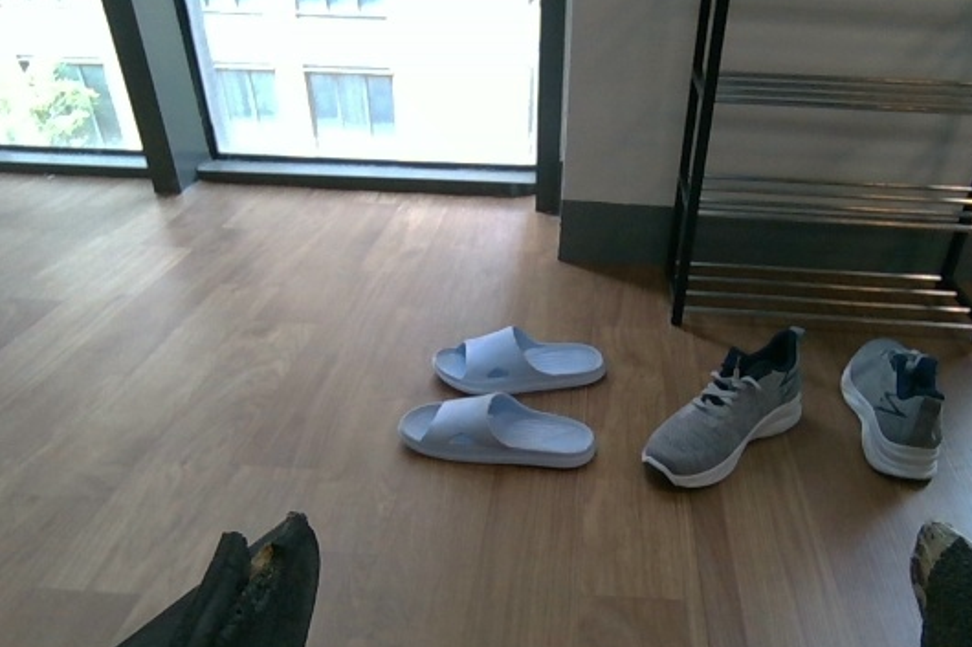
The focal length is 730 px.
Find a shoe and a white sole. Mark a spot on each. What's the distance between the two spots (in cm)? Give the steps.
Shoe: pixel (892, 393), depth ~ 91.9 cm
White sole: pixel (782, 416), depth ~ 95.1 cm
Offset in the image plane ~ 13.3 cm
Depth offset = 95.1 - 91.9 = 3.2 cm
Distance = sqrt(offset in the image plane**2 + depth offset**2) = sqrt(13.3**2 + 3.2**2) = 13.7 cm
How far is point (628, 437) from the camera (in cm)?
94.1
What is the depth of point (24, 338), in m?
1.13
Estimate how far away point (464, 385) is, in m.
1.02
